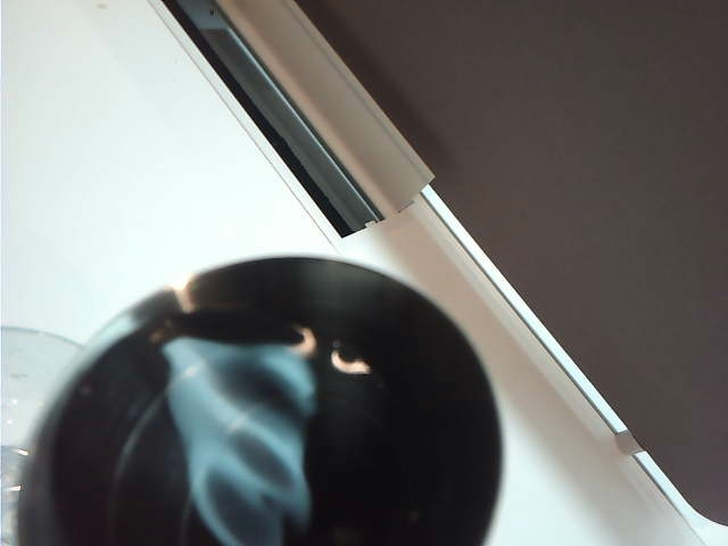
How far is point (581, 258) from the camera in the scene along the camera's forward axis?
46.0cm

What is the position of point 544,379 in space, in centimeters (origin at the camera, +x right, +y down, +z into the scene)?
(17.0, 10.6, 50.7)

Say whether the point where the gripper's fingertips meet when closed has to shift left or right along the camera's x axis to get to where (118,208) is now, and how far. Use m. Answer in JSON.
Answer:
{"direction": "left", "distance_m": 0.166}

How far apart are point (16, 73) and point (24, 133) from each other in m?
0.06

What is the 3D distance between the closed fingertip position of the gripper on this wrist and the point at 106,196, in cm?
33.0

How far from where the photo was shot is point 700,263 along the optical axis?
39.9 centimetres

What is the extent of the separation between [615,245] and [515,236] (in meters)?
0.09

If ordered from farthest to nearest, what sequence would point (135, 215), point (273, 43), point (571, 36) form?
point (273, 43)
point (571, 36)
point (135, 215)

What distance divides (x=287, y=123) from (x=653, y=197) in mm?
330

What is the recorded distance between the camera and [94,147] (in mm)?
377

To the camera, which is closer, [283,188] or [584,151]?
[584,151]

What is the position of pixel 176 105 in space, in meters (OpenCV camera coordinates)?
(-0.164, -0.141, 0.441)

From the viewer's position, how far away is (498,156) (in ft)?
1.55

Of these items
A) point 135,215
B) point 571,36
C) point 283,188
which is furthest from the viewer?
point 283,188

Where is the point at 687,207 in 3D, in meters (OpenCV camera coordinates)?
(0.237, -0.048, 0.389)

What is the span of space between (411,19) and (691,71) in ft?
0.78

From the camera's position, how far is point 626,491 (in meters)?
0.48

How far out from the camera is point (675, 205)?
39.5 centimetres

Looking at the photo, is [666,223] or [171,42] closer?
[666,223]

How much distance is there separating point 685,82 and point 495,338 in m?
0.26

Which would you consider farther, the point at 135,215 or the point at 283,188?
the point at 283,188

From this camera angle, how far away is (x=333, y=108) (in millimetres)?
529

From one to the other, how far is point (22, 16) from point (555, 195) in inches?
17.99

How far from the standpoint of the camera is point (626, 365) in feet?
1.55

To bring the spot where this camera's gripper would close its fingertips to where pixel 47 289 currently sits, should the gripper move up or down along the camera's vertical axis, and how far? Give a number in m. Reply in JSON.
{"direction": "up", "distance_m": 0.026}

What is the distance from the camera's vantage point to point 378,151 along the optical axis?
516 millimetres

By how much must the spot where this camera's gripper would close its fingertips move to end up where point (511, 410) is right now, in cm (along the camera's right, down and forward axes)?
(13.4, 8.6, 36.5)
